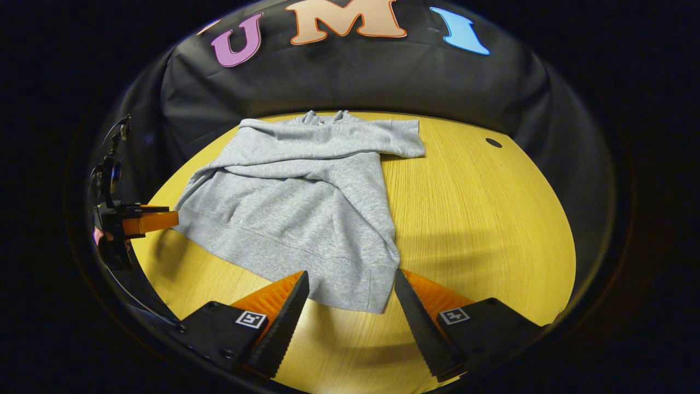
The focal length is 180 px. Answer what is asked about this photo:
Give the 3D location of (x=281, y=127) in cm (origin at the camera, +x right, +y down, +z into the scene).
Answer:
(-15.4, -19.0, 34.3)

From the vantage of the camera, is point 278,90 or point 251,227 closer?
point 251,227

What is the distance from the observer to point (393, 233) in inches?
7.81

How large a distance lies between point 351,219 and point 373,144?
173 millimetres

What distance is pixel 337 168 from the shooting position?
27.5 centimetres

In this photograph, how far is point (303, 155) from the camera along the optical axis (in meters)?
0.303

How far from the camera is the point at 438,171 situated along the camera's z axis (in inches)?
11.34

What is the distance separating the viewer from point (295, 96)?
51.9 cm

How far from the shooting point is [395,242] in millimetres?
200

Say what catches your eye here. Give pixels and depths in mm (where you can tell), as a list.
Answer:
- crossed sleeves (306,159): 303 mm
- ribbed hem band (306,262)

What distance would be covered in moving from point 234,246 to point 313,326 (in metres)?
0.156

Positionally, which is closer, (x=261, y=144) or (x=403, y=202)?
(x=403, y=202)

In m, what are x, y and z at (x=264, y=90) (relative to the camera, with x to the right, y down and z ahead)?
(-0.333, -0.496, 0.496)

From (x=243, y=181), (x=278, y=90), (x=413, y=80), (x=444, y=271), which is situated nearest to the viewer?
(x=444, y=271)

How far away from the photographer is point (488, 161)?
31.3 cm

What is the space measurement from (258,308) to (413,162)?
0.328m

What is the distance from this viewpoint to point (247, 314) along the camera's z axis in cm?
6.4

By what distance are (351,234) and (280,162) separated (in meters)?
0.208
